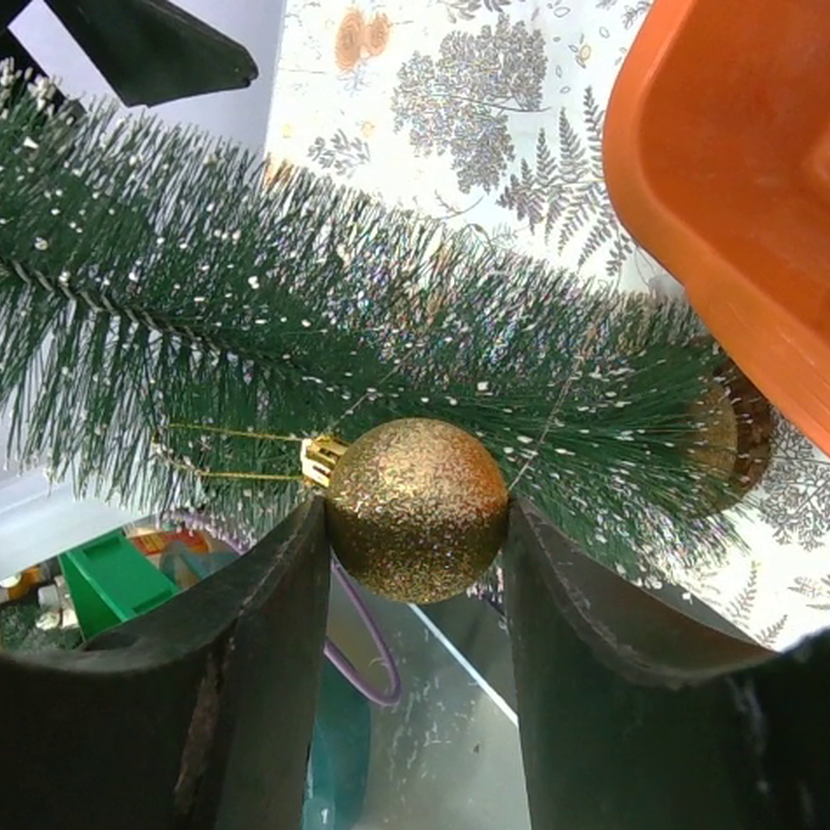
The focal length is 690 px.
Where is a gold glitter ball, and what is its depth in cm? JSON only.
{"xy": [416, 498], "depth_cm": 13.1}
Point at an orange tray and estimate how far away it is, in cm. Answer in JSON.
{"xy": [773, 126], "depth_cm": 26.4}
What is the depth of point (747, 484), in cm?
31.5
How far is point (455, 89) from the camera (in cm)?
46.2
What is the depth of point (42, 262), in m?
0.156
